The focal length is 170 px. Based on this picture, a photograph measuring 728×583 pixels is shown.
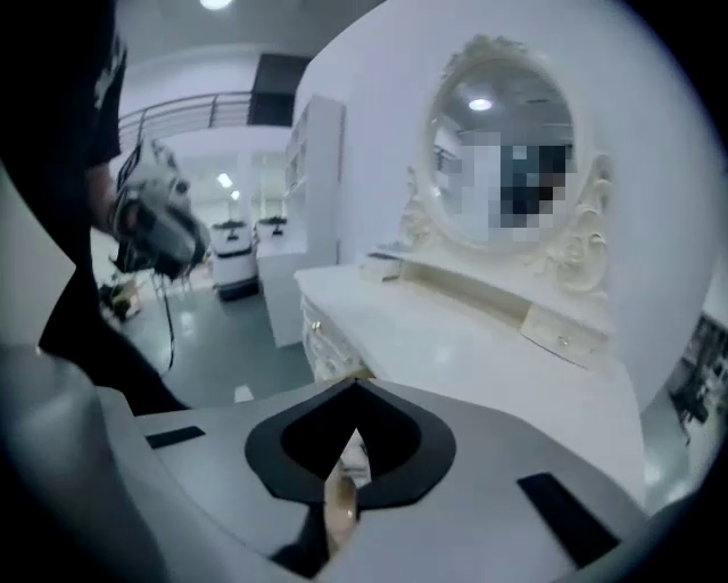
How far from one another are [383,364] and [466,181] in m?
0.582

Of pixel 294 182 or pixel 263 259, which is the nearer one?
pixel 263 259

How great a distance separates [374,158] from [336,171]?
44.9 centimetres

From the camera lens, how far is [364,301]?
1.438 ft

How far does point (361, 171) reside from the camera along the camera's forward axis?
0.901 m

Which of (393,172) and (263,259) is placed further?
(263,259)

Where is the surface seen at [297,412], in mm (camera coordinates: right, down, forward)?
(-30, 56, 67)

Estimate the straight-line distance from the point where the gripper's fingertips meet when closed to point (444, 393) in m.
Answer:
0.161

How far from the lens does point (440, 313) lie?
383 millimetres

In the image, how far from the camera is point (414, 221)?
0.616 metres

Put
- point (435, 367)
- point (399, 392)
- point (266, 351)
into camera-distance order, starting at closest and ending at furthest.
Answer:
point (399, 392) < point (435, 367) < point (266, 351)

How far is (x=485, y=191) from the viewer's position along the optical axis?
403 millimetres

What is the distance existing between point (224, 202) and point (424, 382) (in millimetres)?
3802

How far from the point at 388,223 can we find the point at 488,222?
1.514 ft

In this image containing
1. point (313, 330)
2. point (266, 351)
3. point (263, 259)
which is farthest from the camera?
point (266, 351)

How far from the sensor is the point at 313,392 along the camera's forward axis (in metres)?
0.092

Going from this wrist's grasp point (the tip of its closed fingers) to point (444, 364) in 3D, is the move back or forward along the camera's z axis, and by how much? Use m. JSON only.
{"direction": "forward", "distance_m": 0.130}

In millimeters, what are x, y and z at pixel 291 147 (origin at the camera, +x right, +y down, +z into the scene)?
(-719, -1467, 1364)

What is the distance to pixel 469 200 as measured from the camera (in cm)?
45.2

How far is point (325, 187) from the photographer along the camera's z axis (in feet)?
3.636

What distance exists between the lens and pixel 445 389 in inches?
7.70

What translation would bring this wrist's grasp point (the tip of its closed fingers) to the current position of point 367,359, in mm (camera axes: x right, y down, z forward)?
(15, 54, 155)

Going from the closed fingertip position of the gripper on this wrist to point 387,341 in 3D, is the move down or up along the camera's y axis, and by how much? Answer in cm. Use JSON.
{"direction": "down", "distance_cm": 3.3}

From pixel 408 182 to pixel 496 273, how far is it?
18.34 inches

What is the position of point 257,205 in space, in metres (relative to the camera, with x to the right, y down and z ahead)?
(-1.917, -1.577, 2.654)

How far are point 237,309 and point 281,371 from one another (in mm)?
1234
